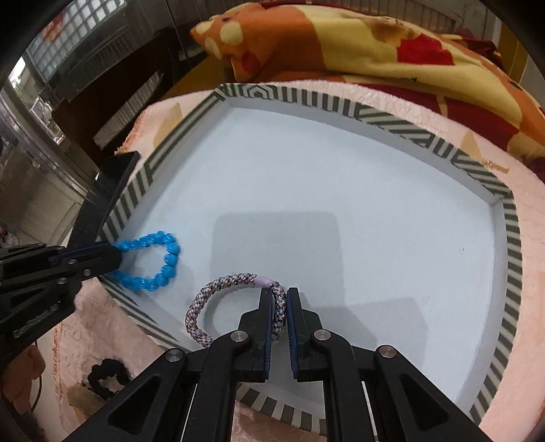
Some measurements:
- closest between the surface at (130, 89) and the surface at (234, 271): the surface at (234, 271)
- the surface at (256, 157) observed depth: 17cm
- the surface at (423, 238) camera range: 13cm
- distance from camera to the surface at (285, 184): 16cm
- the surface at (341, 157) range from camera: 16cm
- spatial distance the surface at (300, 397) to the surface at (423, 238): 14cm
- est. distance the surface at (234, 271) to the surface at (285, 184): 8cm
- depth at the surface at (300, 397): 11cm
